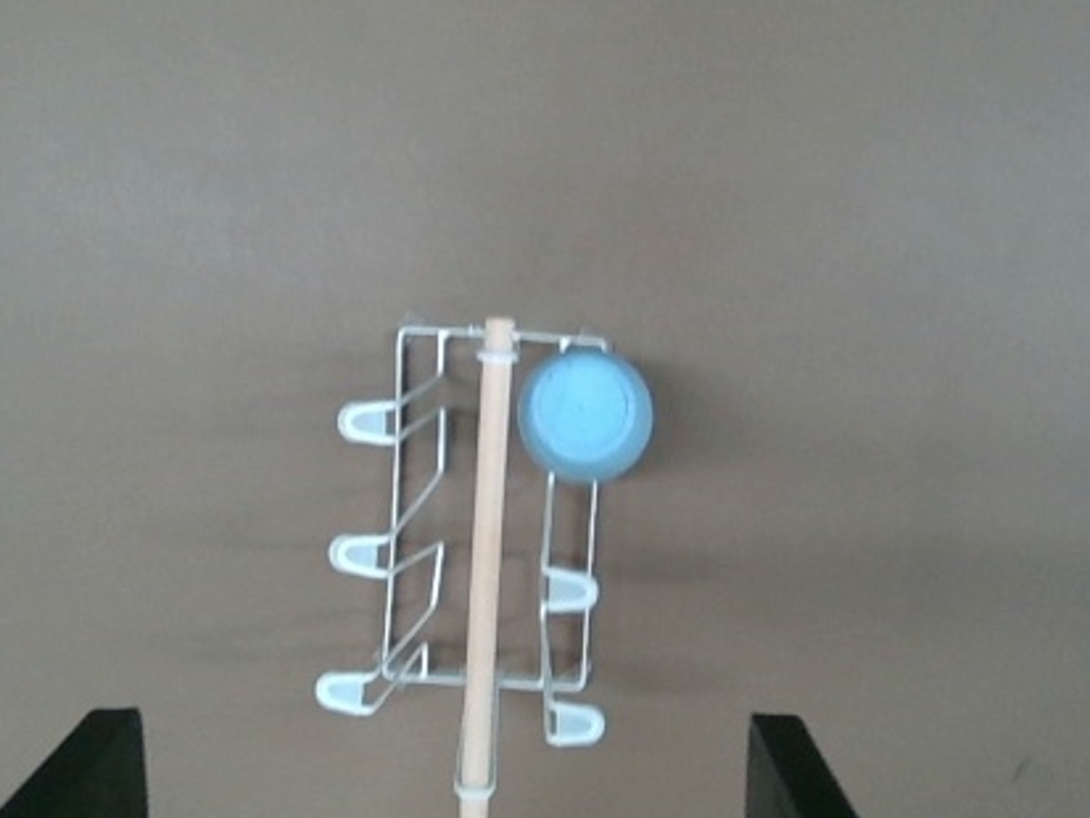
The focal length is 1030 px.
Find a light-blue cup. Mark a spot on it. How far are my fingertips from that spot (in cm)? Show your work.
Where the fingertips would meet: at (445, 775), depth ~ 16.4 cm
Light-blue cup: at (587, 405), depth ~ 50.1 cm
Ahead = object depth - fingertip depth = 50.1 - 16.4 = 33.7 cm
Right of the fingertips ~ 4.8 cm
Down from the fingertips ~ -5.4 cm
Straight-line distance = sqrt(ahead**2 + right**2 + down**2) = sqrt(33.7**2 + 4.8**2 + (-5.4)**2) = 34.5 cm
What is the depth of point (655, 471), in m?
0.66
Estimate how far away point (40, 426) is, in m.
0.67
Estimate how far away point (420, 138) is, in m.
0.65
